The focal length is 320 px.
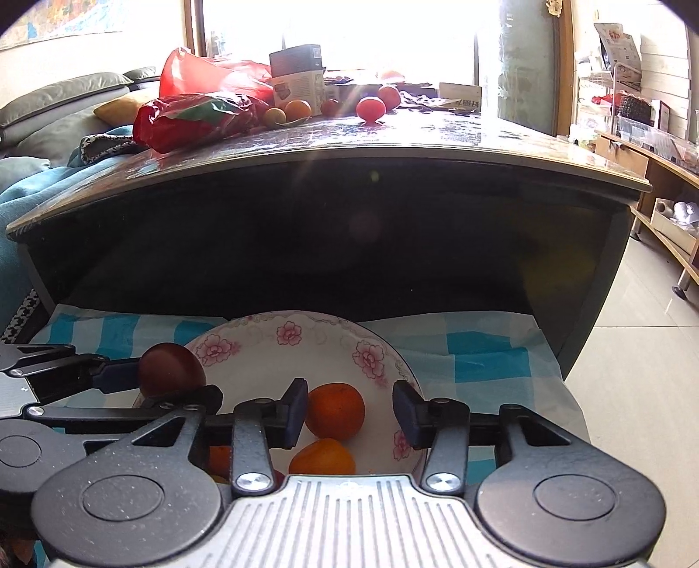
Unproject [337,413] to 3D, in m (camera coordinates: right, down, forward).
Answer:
(-0.006, 0.052, 0.157)

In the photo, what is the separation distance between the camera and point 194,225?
0.202 meters

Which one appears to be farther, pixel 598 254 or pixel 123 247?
pixel 123 247

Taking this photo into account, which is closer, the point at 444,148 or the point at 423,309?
the point at 444,148

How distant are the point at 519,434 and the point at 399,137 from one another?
0.174m

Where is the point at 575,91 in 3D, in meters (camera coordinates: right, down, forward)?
(1.446, -1.394, 1.336)

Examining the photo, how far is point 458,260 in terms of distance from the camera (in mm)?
205

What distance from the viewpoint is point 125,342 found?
249 millimetres

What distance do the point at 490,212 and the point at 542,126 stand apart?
2579 millimetres

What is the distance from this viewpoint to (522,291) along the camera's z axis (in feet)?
0.706

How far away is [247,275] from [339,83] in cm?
41.0

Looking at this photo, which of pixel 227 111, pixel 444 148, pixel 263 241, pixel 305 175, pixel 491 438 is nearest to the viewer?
pixel 491 438

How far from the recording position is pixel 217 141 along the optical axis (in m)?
0.252

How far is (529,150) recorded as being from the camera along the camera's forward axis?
0.527 ft

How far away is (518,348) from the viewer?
7.88 inches

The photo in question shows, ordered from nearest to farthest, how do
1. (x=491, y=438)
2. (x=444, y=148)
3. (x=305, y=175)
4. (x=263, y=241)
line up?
(x=491, y=438), (x=444, y=148), (x=305, y=175), (x=263, y=241)

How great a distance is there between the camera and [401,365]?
17.5cm

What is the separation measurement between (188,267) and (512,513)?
250 millimetres

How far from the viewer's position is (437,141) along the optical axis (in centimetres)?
16.4

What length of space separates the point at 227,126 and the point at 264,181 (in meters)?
0.123

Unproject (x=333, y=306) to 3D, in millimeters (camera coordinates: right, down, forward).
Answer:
(-12, -2, 241)

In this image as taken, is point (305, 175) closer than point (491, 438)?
No

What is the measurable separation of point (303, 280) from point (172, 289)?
119mm
